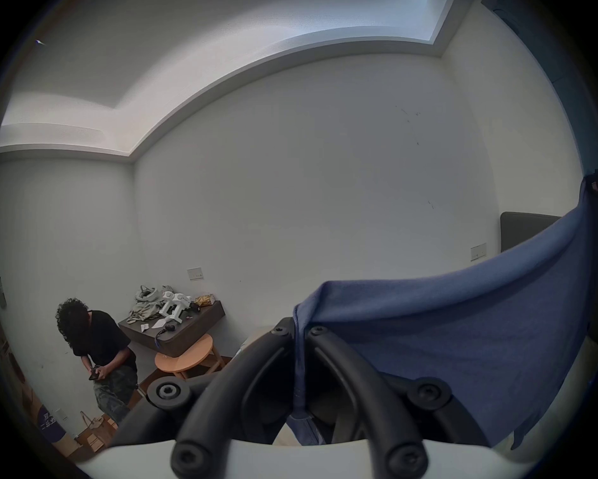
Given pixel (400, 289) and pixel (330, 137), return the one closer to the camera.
Pixel (400, 289).

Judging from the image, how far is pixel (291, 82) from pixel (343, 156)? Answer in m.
Approximately 0.690 m.

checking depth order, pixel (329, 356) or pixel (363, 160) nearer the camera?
Pixel (329, 356).

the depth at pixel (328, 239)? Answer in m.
Approximately 1.080 m.

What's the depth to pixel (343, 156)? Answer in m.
Approximately 0.987 m.

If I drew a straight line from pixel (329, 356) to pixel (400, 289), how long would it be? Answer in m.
Approximately 0.073 m.

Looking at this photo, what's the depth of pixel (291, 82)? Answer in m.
Approximately 0.961 m.

